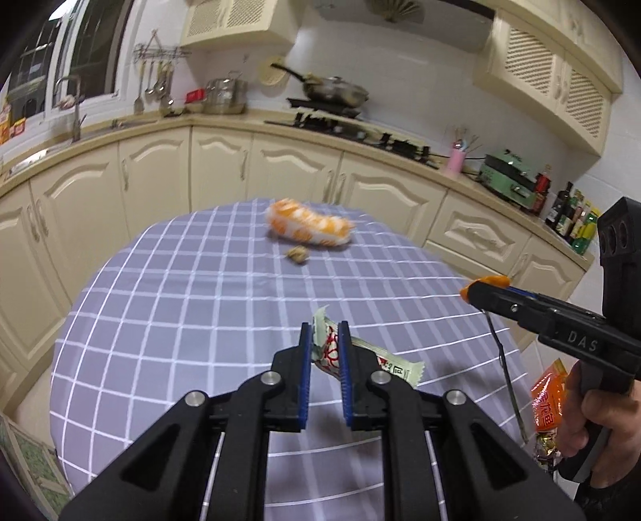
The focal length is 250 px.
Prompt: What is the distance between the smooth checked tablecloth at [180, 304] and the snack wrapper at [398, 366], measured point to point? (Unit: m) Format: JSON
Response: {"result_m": 0.208}

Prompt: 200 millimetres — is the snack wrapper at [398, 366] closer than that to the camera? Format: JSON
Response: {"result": true}

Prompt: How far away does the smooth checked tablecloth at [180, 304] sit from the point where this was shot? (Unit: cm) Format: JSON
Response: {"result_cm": 21.7}

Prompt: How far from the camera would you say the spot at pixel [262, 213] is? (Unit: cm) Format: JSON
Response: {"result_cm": 40.1}

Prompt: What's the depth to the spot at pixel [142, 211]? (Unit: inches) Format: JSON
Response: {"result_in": 36.2}

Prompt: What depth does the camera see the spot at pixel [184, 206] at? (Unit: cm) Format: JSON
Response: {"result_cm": 119.5}

